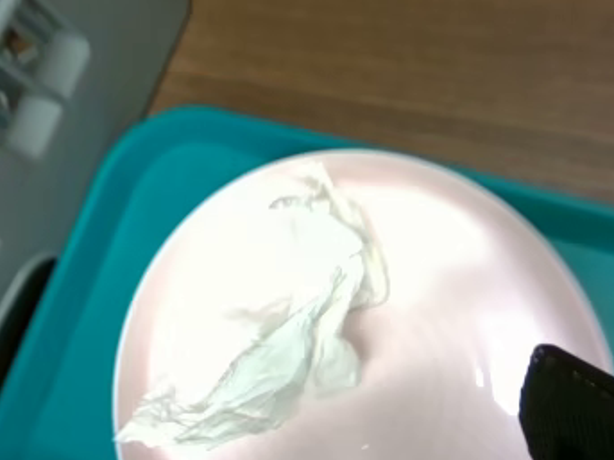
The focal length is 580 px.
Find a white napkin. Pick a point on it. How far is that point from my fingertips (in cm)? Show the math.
Where the fingertips would meet: at (240, 375), depth: about 9.5 cm
White napkin: at (296, 360), depth: about 23.5 cm
Forward = object depth - fingertip depth = 23.5 - 9.5 = 14.0 cm
Right of the fingertips: about 2.2 cm
Down from the fingertips: about 4.6 cm
Distance = sqrt(forward^2 + right^2 + down^2) = sqrt(14.0^2 + 2.2^2 + 4.6^2) = 14.9 cm
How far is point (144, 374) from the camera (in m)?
0.247
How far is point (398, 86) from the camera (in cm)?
27.2
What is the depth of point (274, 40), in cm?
30.3
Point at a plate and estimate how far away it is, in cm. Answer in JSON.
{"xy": [487, 299], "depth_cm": 22.1}
